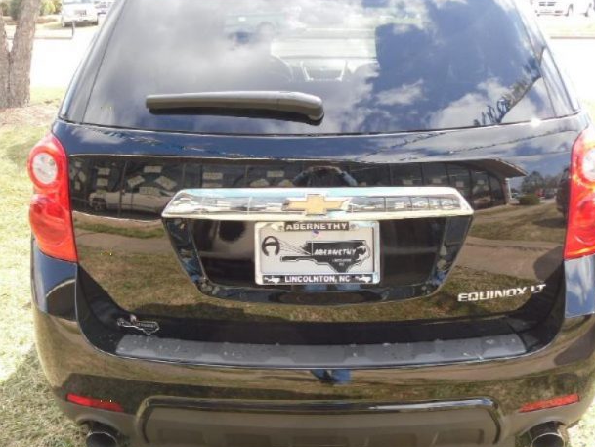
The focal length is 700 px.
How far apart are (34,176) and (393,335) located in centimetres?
115

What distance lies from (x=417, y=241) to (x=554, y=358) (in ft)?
1.73

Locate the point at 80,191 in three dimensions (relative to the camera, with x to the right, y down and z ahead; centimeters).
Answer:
(-63, -9, 203)

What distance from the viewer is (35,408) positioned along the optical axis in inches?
123

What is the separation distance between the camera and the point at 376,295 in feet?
6.50

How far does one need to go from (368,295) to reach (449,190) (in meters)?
0.37

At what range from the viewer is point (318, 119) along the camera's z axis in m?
1.94

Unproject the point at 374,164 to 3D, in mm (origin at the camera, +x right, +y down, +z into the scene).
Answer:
(208, -158, 1893)

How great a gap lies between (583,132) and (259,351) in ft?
3.68

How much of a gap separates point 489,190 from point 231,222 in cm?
72

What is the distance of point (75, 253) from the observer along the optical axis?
81.5 inches

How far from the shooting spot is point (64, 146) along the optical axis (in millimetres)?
2042

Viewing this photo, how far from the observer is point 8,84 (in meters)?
10.2

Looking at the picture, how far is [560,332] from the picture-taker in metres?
2.01

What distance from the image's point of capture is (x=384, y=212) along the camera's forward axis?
6.21 ft

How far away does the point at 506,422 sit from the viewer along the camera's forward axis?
2.04 meters

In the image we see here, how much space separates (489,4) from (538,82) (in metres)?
0.31

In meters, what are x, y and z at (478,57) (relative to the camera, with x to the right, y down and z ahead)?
(0.54, -0.49, 2.07)
